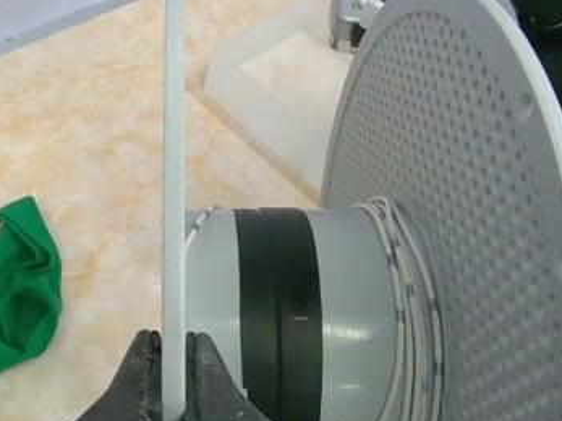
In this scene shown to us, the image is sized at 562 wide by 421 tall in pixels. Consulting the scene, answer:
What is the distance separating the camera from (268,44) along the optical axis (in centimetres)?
77.5

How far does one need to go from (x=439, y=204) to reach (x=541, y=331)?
4.5 cm

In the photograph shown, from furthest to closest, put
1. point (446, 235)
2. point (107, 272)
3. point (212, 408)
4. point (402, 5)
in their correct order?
point (107, 272), point (402, 5), point (446, 235), point (212, 408)

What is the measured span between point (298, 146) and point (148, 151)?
148mm

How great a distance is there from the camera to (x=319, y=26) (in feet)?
2.682

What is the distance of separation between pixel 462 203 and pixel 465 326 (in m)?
0.025

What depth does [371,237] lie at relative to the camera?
173 millimetres

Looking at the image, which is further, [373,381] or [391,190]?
[391,190]

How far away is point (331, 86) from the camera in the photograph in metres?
0.765

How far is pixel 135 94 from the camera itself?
0.688m

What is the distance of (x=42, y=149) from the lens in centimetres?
61.7

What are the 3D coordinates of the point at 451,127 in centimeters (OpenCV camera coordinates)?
(3.5, -1.7, 15.6)

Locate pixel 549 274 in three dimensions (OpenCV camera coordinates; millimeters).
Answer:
(43, 11, 120)

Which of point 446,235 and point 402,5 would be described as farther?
point 402,5

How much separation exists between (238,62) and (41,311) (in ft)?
1.192

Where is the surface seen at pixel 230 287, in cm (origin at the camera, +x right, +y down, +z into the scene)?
(-1.2, 1.7, 15.7)

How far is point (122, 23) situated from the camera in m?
0.744

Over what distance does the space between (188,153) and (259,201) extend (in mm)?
83

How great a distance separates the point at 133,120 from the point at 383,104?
506 mm

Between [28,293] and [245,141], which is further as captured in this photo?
[245,141]

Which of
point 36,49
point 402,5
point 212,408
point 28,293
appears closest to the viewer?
point 212,408

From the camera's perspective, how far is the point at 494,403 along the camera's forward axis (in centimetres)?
13.6

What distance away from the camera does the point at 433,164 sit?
0.535 ft
